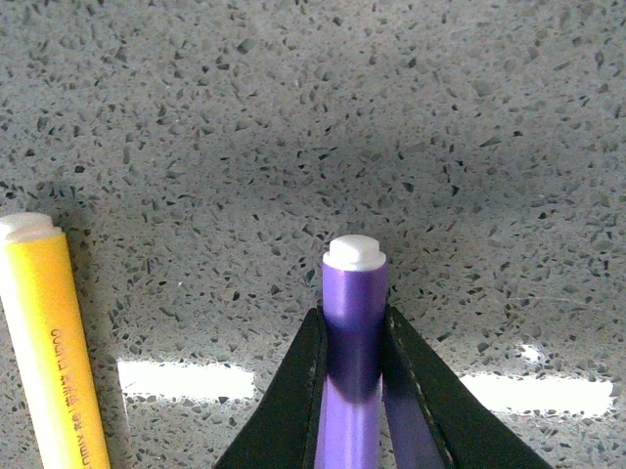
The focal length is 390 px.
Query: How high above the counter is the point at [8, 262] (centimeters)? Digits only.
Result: 1.5
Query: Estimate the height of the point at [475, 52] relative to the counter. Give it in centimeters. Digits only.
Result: 0.0
